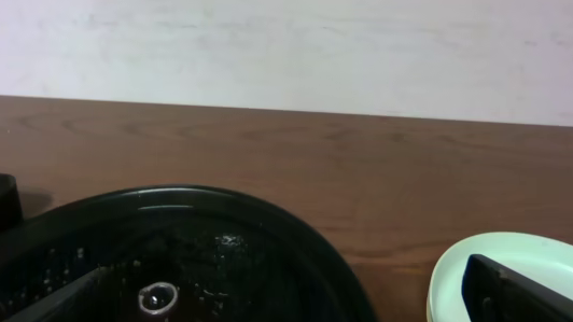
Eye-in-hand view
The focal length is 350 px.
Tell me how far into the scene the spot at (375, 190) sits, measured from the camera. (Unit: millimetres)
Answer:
421
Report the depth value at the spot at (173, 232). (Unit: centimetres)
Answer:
34.4
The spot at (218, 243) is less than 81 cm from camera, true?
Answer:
Yes
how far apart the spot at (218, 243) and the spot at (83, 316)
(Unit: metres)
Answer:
0.256
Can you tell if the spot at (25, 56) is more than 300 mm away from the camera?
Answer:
Yes
